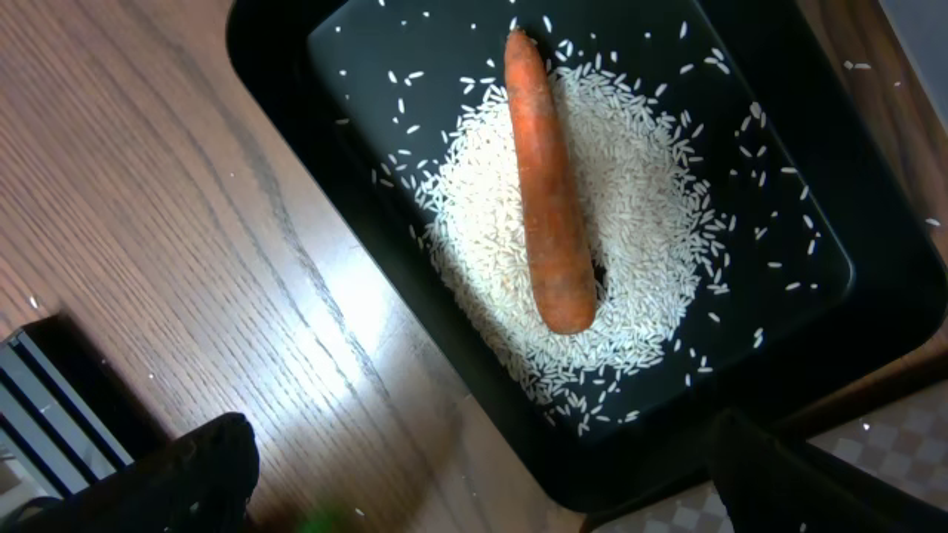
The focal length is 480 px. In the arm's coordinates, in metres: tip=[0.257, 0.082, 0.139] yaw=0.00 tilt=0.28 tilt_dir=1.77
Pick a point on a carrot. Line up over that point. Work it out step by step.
Carrot: pixel (557, 249)
Spot straight below the gripper: (492, 281)
Error right in the image ≈ 0.028 m
Error up in the image ≈ 0.020 m
Image right, in the arm's axes = (cos(yaw), sin(yaw)) = (cos(0.00), sin(0.00)) = (1.000, 0.000)
Image up, in the arm's axes = (-sin(yaw), cos(yaw)) = (0.000, 1.000)
Move = error right × image right + error up × image up = 0.028 × (1.000, 0.000) + 0.020 × (0.000, 1.000) = (0.028, 0.020) m
Target = tip + move = (0.257, 0.082) + (0.028, 0.020) = (0.285, 0.102) m
Length of the move = √(0.028² + 0.020²) = 0.034 m
Already lined up (within 0.02 m)? 0.034 ≥ 0.02, so no
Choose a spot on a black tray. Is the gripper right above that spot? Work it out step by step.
Black tray: pixel (877, 271)
Spot straight below the gripper: (492, 281)
Error right in the image ≈ 0.173 m
Error up in the image ≈ 0.010 m
Image right, in the arm's axes = (cos(yaw), sin(yaw)) = (cos(0.00), sin(0.00)) = (1.000, 0.000)
Image up, in the arm's axes = (-sin(yaw), cos(yaw)) = (0.000, 1.000)
Move = error right × image right + error up × image up = 0.173 × (1.000, 0.000) + 0.010 × (0.000, 1.000) = (0.173, 0.010) m
Target = tip + move = (0.257, 0.082) + (0.173, 0.010) = (0.430, 0.092) m
Length of the move = √(0.173² + 0.010²) = 0.173 m
Lined up (within 0.02 m)? 0.173 ≥ 0.02, so no
